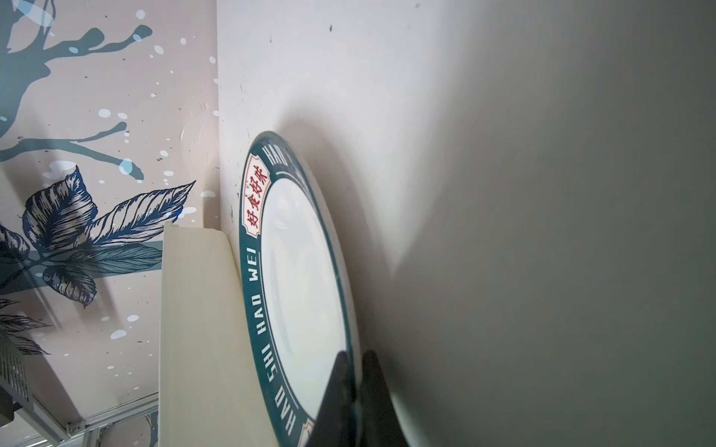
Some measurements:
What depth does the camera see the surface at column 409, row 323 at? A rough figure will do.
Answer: 81 millimeters
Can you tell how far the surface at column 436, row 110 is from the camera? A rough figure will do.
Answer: 65 millimeters
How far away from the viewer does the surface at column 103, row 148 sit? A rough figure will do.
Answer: 412 millimeters
